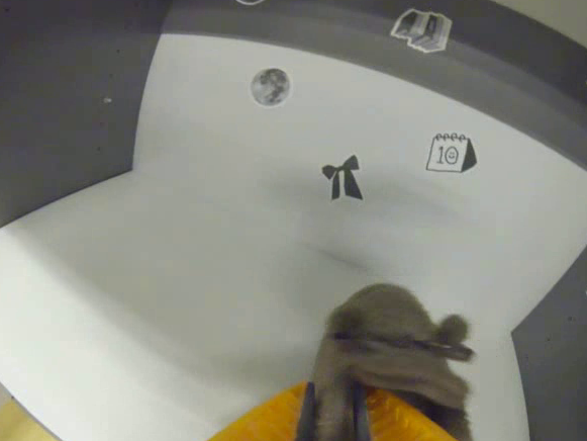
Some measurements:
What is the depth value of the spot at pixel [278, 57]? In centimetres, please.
26.9

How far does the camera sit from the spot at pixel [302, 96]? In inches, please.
10.9

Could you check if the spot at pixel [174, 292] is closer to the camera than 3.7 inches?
no

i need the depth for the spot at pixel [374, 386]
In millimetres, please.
117

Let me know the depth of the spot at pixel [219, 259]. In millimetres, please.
284

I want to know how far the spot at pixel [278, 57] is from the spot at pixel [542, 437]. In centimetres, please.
43.3

